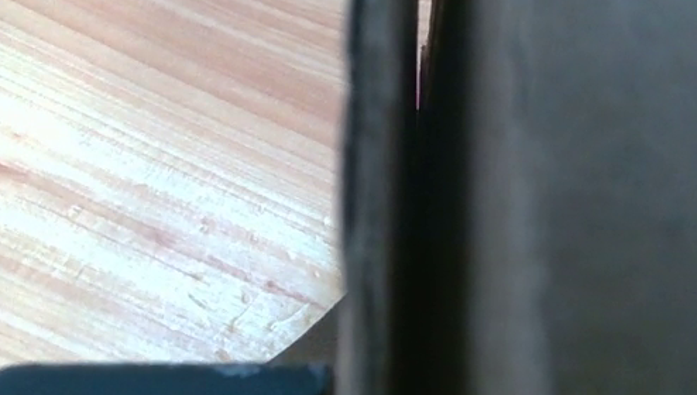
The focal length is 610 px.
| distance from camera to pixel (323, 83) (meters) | 0.20 |
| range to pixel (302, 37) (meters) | 0.21 |
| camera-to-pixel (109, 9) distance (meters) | 0.21 |
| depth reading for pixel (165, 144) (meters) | 0.20 |
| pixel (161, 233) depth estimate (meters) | 0.20 |
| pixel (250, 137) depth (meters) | 0.20 |
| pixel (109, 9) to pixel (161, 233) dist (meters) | 0.08 |
